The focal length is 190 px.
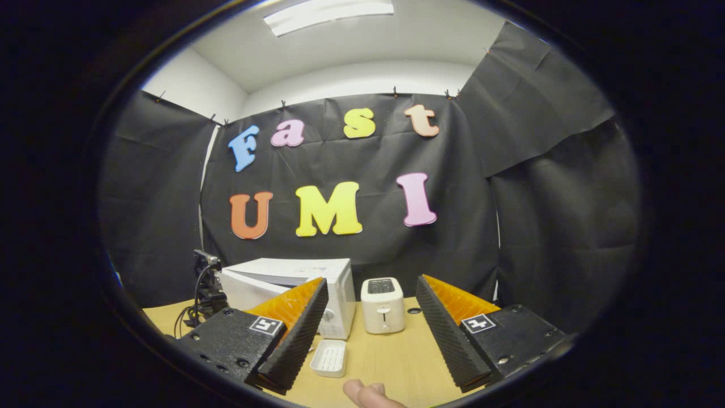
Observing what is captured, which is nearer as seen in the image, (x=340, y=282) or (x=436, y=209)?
(x=340, y=282)

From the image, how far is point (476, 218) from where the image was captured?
0.837 m

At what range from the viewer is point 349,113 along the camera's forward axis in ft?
3.396

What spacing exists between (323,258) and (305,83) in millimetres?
1805

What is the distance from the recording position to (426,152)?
0.940 metres

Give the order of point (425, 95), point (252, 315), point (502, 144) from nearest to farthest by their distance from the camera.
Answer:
point (252, 315), point (502, 144), point (425, 95)

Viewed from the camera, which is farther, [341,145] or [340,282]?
[341,145]

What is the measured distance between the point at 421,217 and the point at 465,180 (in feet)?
1.156

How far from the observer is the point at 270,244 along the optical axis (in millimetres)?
900

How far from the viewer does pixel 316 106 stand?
1.058 meters

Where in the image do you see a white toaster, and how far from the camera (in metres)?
[382, 297], 0.474 metres

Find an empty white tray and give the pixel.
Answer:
[329,357]

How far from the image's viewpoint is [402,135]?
0.964 m

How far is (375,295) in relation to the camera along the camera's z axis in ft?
1.631

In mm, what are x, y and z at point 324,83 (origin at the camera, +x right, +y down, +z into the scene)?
(-377, -1329, 1306)

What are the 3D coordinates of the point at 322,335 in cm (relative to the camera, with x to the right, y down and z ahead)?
(-12.6, 43.0, 40.5)

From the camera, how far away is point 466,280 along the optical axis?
0.801m

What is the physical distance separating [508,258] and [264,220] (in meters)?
1.345

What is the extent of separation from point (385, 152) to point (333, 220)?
1.664 ft

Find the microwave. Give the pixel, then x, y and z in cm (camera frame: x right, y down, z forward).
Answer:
(294, 281), at (-20.1, 24.0, 45.6)
